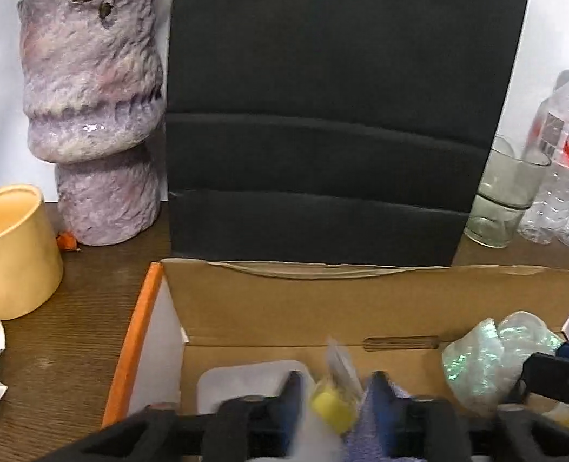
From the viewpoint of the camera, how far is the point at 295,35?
0.262m

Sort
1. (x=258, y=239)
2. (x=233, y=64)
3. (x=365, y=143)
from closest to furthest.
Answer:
(x=233, y=64) < (x=365, y=143) < (x=258, y=239)

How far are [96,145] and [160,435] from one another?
0.899 ft

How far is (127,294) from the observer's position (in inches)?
12.16

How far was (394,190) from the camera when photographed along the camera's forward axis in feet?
1.038

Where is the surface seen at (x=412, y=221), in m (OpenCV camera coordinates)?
(0.107, -0.009, 0.329)

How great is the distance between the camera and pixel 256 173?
31.3 cm

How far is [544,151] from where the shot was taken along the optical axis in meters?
0.368

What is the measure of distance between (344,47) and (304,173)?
0.103 meters

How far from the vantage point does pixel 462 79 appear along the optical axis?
26.3 cm

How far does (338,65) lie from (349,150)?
6.6cm

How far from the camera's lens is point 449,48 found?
0.254m

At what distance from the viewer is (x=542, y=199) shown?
0.382 metres

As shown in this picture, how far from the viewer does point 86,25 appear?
24.6 cm

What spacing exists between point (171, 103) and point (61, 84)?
0.305ft

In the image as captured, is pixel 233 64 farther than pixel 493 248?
No

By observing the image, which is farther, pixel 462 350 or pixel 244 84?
pixel 244 84

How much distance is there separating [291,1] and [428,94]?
12.0 centimetres

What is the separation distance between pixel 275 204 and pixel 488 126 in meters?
0.180

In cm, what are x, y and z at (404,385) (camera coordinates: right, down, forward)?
(7.7, 10.1, 24.2)

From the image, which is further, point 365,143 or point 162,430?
point 365,143

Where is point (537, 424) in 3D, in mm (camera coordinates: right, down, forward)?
(57, 43, 71)

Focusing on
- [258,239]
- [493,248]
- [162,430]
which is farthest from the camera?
[493,248]
